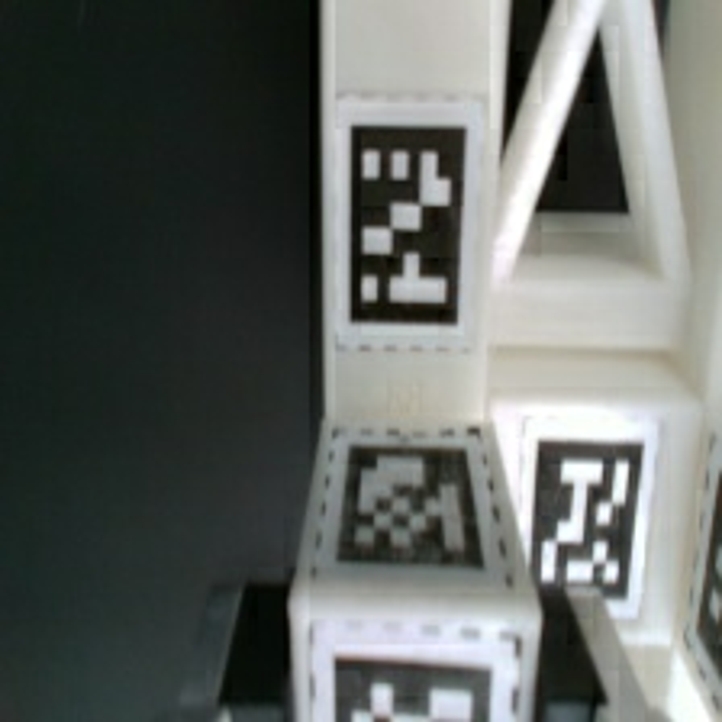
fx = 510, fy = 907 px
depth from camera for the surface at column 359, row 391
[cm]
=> 10.6
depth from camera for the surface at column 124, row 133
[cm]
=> 18.7
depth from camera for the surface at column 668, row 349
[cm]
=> 11.2
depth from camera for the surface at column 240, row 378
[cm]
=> 20.4
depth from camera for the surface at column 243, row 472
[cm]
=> 21.2
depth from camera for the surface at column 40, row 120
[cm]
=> 18.7
